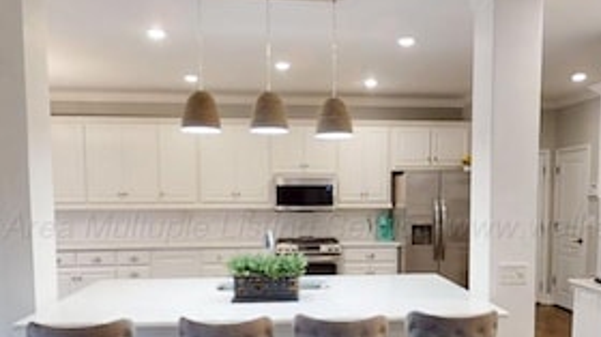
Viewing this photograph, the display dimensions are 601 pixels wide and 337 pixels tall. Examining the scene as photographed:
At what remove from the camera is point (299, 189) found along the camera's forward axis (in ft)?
19.4

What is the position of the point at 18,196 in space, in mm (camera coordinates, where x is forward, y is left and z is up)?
(2763, 1414, -158)

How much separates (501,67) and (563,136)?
14.3 feet

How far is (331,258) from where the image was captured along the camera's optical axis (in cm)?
573

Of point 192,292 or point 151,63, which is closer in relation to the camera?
point 192,292

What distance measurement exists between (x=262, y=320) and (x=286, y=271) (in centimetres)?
70

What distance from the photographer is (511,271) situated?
2893 millimetres

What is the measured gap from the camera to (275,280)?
9.72 ft

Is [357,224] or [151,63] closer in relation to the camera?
[151,63]

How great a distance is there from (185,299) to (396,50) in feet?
8.57

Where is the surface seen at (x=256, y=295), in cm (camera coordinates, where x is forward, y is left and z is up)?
(295, 24, -72)

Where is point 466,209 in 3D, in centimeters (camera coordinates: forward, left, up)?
(578, -185, -47)

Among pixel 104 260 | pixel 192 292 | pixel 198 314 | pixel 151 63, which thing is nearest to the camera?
pixel 198 314

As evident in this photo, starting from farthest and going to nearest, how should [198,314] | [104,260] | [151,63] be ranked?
[104,260]
[151,63]
[198,314]

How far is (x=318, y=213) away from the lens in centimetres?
622

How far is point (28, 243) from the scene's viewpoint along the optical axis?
2.76 m

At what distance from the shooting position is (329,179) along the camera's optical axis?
600 centimetres

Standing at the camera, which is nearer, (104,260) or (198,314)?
(198,314)

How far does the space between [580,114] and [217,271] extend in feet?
15.3

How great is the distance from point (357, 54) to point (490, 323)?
2773mm

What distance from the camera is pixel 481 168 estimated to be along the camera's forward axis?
119 inches

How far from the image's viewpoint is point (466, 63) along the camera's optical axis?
4.77 meters

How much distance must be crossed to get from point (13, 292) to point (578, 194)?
19.7 feet
